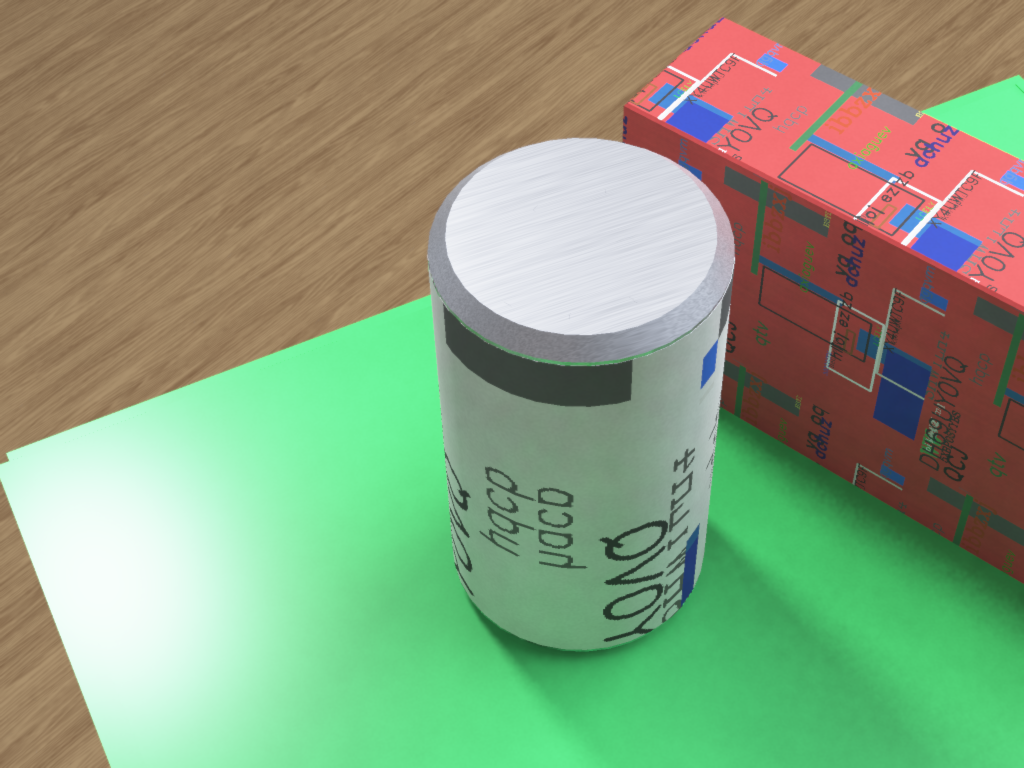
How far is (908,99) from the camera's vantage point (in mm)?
2458

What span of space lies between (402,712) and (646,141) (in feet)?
0.510

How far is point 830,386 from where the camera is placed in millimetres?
474

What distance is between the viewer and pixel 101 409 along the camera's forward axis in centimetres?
215.3

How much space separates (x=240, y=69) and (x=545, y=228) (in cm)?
220.9

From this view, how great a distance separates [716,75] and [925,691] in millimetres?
163

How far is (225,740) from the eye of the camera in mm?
451

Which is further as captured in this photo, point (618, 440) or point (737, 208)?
point (737, 208)

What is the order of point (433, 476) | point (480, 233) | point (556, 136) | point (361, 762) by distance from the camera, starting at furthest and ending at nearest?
point (556, 136) > point (433, 476) > point (361, 762) > point (480, 233)

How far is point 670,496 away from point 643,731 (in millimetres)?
67

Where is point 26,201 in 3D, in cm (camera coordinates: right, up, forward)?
(-63.2, 23.8, 237.4)

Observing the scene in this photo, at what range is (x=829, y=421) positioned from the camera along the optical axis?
484 millimetres

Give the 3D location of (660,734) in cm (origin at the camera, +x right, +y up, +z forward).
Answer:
(3.7, -8.6, 44.9)

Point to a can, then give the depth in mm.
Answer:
[580,385], 377 mm

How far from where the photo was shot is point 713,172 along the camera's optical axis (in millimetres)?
449

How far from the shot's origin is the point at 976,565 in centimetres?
47.8

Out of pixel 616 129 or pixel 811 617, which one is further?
pixel 616 129

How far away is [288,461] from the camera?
1.657ft
